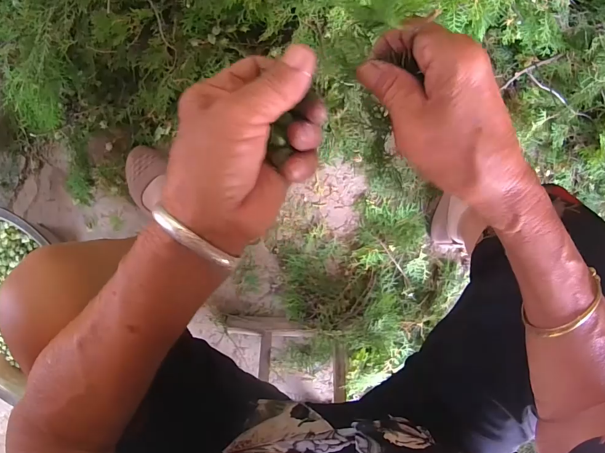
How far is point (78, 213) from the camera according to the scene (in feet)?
2.106

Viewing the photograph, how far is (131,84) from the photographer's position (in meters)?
0.579

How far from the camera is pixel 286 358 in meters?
0.712

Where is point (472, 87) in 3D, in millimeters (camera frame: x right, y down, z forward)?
(82, -63, 157)

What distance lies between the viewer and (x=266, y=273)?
0.689 meters

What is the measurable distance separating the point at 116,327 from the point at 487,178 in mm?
209

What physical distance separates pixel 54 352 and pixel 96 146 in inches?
21.27

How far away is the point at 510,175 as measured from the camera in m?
0.169

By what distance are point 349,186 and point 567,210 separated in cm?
40.0

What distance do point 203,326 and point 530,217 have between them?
0.652 m

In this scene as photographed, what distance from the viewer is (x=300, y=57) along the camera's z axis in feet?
0.594

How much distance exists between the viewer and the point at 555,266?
17.9cm

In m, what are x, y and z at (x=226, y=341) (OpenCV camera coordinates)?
(-0.145, 0.228, 0.708)

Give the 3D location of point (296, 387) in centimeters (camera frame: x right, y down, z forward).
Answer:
(-0.7, 33.3, 73.4)

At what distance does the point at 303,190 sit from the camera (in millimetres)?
655

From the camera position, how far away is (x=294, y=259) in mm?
676
